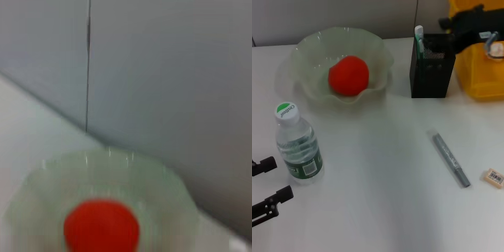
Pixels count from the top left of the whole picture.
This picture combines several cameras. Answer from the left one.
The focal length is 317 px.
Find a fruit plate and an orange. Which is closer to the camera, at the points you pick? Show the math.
Fruit plate: pixel (170, 183), depth ≈ 42.8 cm
Orange: pixel (101, 227), depth ≈ 34.7 cm
Comparison: 34.7 < 42.8
Closer: orange
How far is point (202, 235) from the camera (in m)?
0.417
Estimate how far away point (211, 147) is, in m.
0.447
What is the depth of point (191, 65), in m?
0.411
